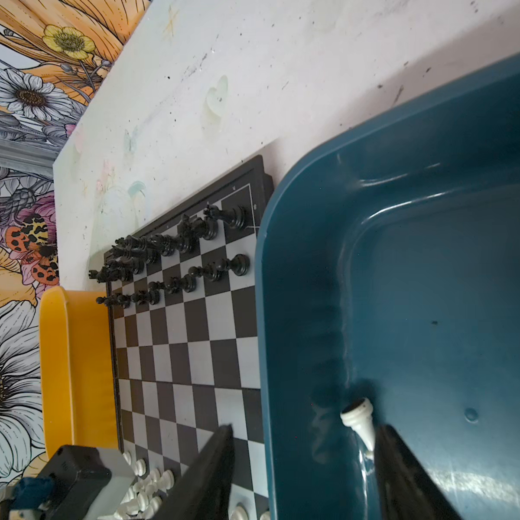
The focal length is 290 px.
Since the black chessmen @ x=232, y=215 won't move, the yellow tray @ x=76, y=354 must go to the right in the image to meet it.
The way the yellow tray @ x=76, y=354 must go, vertically in the frame, to land at the black chessmen @ x=232, y=215 is up.
Judged by distance to the camera, the yellow tray @ x=76, y=354 versus the black chessmen @ x=232, y=215 is farther.
